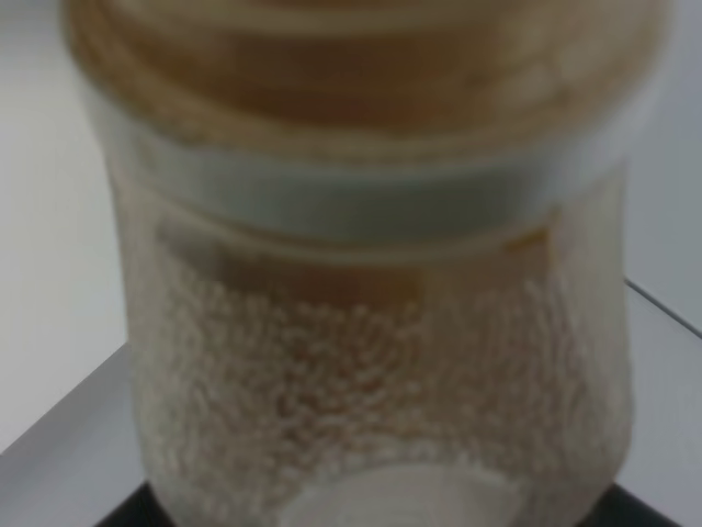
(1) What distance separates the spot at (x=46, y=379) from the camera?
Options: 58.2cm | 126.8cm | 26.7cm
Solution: 26.7cm
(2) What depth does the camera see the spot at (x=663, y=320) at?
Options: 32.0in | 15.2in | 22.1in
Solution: 15.2in
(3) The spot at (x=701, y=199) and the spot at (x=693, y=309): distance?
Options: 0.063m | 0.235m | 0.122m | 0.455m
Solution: 0.063m
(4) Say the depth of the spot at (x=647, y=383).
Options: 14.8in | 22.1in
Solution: 14.8in
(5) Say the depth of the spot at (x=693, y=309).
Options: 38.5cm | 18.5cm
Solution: 38.5cm
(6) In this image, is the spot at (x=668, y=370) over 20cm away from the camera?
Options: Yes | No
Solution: Yes
